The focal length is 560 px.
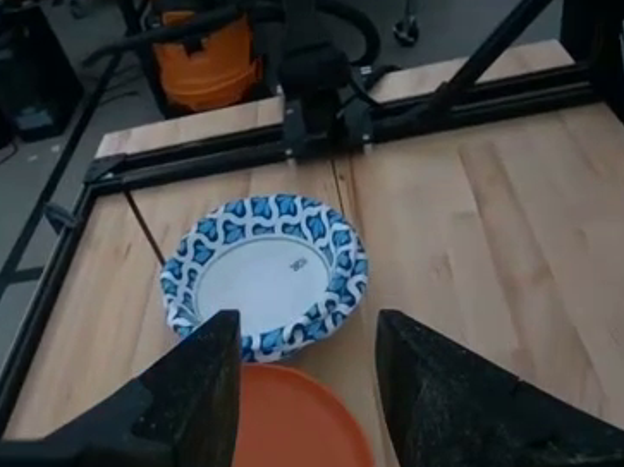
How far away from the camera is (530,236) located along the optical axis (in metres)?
0.619

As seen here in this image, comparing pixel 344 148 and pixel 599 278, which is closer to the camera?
pixel 599 278

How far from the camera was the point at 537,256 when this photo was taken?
595mm

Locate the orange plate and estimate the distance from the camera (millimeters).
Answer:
[294, 455], 404 millimeters

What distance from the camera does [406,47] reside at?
2.889m

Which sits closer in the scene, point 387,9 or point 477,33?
point 477,33

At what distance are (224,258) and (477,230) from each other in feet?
0.934

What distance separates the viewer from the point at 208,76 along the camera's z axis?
8.303ft

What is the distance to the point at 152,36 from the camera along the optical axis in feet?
7.973

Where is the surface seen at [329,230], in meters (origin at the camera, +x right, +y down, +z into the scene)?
(0.015, -0.002, 0.525)

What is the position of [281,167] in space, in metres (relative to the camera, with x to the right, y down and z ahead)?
(-0.046, -0.095, 0.801)

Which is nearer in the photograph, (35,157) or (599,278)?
(599,278)

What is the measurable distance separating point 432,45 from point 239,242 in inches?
100.96

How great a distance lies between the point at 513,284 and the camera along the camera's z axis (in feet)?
1.885

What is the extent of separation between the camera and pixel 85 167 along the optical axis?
267.3cm

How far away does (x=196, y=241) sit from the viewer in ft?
1.803

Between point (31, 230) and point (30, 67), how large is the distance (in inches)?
40.03

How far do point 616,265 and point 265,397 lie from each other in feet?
1.229
